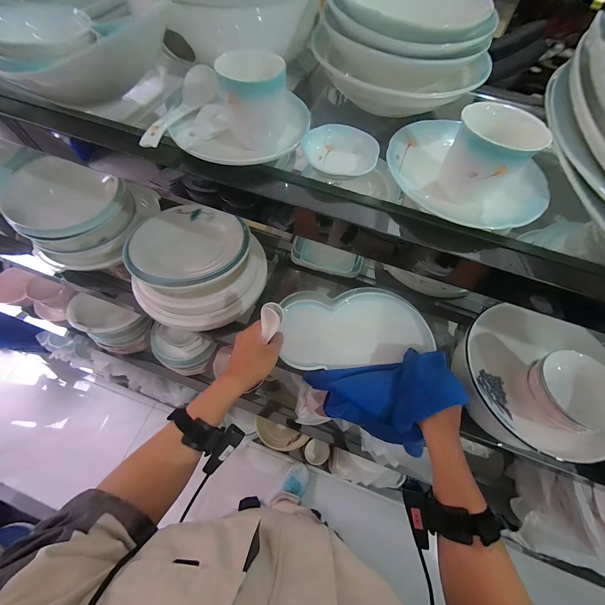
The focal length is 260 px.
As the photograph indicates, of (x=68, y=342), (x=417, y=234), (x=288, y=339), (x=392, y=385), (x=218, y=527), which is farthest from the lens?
(x=68, y=342)

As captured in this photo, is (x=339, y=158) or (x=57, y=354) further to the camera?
(x=57, y=354)

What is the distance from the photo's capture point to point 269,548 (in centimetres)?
30.3

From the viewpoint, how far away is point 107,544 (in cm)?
25.1

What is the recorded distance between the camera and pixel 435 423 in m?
0.39

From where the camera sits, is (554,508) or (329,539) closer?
(329,539)

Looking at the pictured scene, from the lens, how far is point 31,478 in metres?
1.33

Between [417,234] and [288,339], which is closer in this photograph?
[417,234]

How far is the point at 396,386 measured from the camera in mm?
436

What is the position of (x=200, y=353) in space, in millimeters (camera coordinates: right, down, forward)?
(-323, 160, 836)

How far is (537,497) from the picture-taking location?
0.67m

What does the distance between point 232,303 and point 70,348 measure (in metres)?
1.14

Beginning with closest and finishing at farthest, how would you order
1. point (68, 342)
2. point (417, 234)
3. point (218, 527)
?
1. point (218, 527)
2. point (417, 234)
3. point (68, 342)

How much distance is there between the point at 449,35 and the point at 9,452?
2.25m

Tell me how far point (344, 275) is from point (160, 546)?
21.17 inches

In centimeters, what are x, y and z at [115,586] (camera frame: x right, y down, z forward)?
(-15.0, 22.7, 21.2)

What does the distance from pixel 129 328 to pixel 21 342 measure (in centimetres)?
100.6

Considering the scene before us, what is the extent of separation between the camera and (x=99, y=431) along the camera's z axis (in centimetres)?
150.0

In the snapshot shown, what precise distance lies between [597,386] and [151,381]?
1.49 m

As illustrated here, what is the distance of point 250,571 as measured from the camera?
0.818 ft

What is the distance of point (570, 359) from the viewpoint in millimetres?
418

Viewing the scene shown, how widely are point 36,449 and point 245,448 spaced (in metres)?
1.13

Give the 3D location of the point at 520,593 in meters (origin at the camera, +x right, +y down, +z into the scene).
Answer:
(0.245, 0.328, 0.298)
